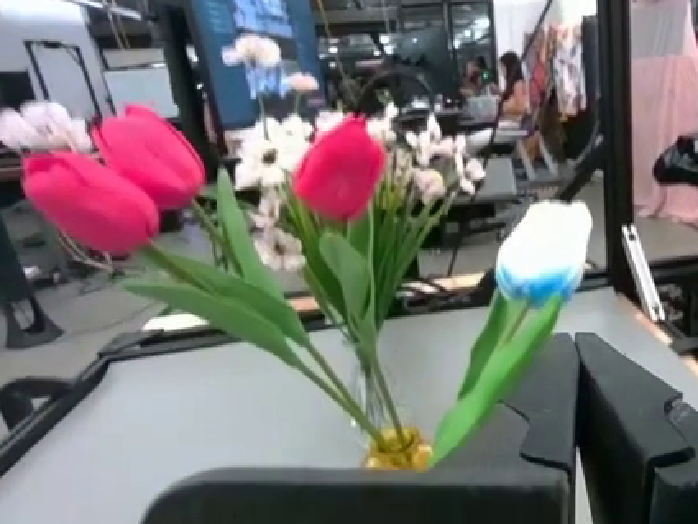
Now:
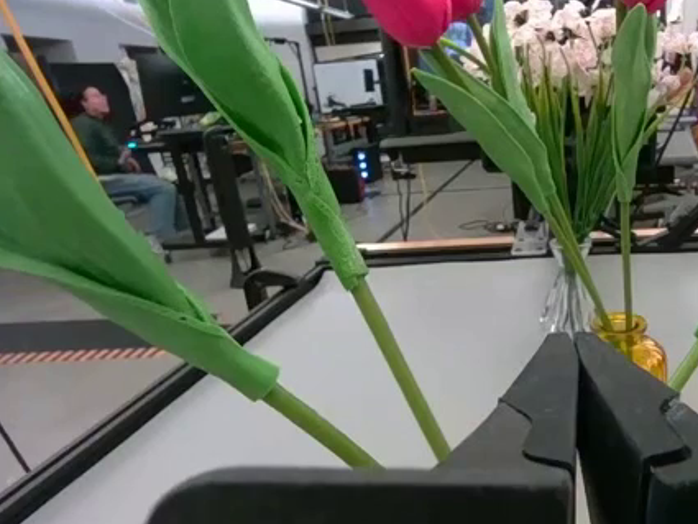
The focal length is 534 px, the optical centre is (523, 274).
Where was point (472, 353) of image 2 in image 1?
[274, 455]
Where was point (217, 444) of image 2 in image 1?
out of view
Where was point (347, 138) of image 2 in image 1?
hidden
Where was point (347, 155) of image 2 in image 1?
hidden
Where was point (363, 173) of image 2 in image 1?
hidden
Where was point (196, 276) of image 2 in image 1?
out of view
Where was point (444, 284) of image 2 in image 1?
[250, 367]
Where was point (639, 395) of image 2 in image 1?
on the gripper
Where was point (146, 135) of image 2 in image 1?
out of view
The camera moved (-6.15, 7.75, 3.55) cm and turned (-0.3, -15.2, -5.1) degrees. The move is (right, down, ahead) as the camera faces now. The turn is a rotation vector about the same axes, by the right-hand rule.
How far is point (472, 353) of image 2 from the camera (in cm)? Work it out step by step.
In image 1: (274, 455)
Lens distortion: small
Without the rotation = (274, 455) rotated by (0.3, 15.2, 5.1) degrees = (418, 422)
Parallax in y = 422 - 353 = 69 px
Pixels from centre = 422 - 274 = 148 px
Depth = (focal length * move down - pixels from centre * move ahead) / parallax = (534 * 7.75 - 148 * 3.55) / 69 = (4138.5 - 525.4) / 69 = 3613.1 / 69 = 52.4 cm
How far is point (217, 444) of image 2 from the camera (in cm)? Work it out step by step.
In image 1: out of view, so can't triangulate
Depth by eye ~ 40.8 cm
